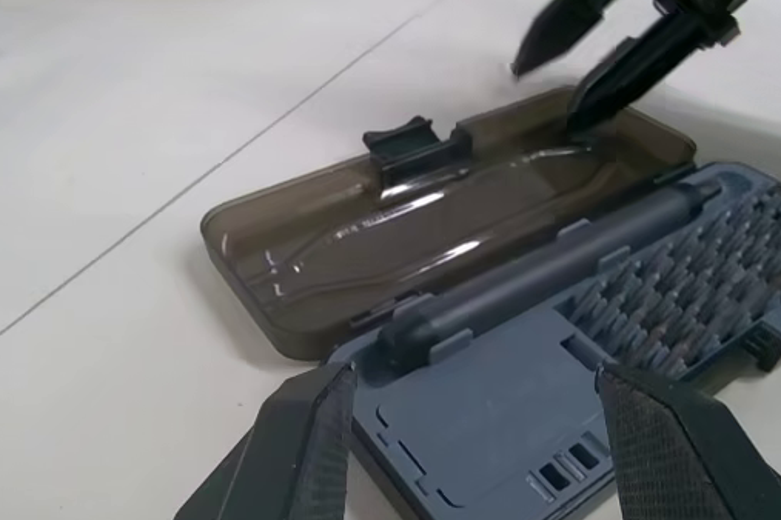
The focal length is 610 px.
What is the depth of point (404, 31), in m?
0.409
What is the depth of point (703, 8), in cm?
24.7
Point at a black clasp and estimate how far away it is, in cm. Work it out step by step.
Location: (407, 153)
Edges: (374, 161), (466, 130)
Size in the image = √((466 - 374)² + (161 - 130)²) = 97 px
Actual size ≈ 4.6 cm
Distance from the camera = focal length · actual size / size in the image = 610 · 4.6 / 97 = 28.9 cm
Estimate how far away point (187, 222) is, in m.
0.263
